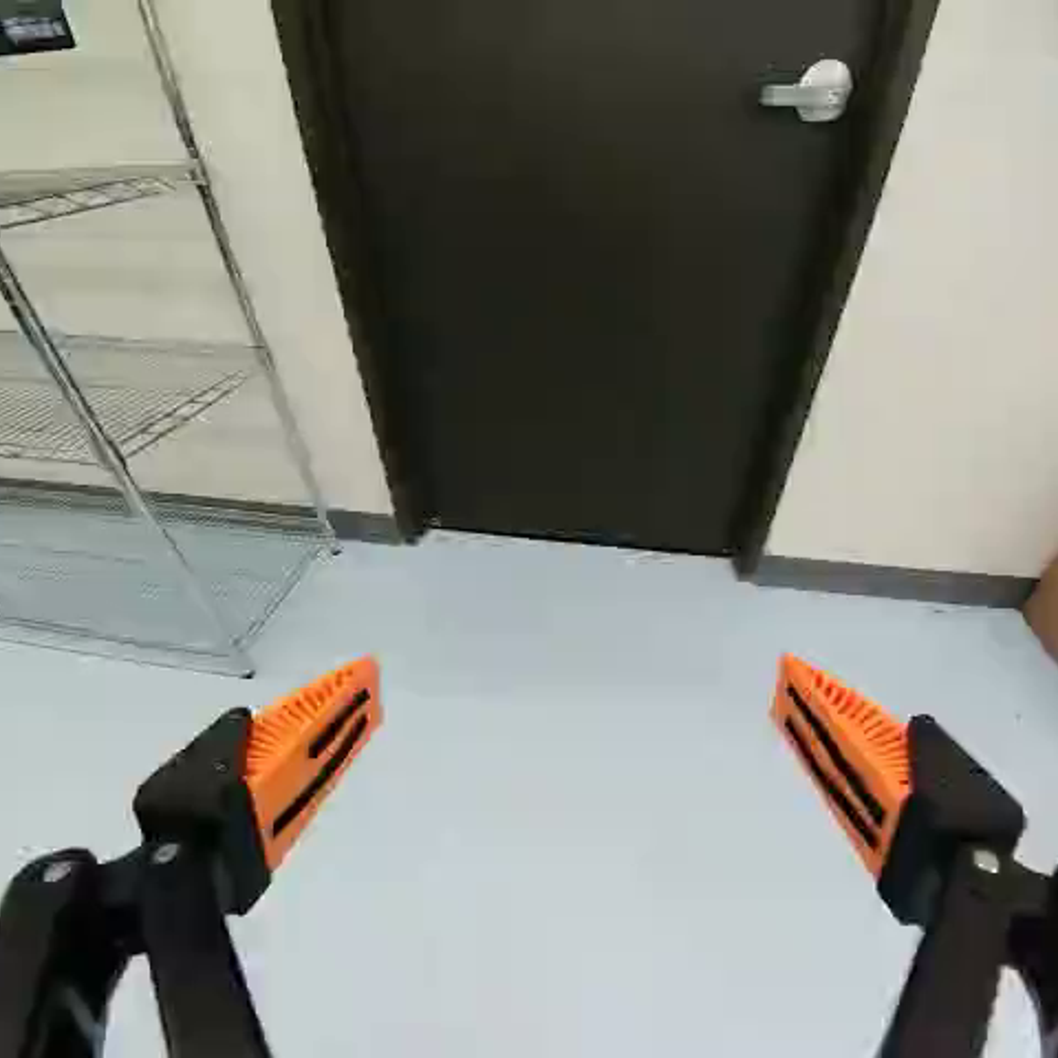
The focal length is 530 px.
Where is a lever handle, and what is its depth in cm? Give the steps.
Location: (810, 91)
Edge pixels: (761, 91), (851, 91)
Size in pixels = 851 - 761 = 90 px
True size ~ 13.3 cm
Distance = focal length * true size / size in pixels = 530 * 13.3 / 90 = 78.3 cm
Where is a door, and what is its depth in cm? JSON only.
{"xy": [594, 285], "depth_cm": 103.5}
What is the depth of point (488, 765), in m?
1.012
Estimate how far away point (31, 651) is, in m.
1.186
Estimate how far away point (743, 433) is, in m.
1.191
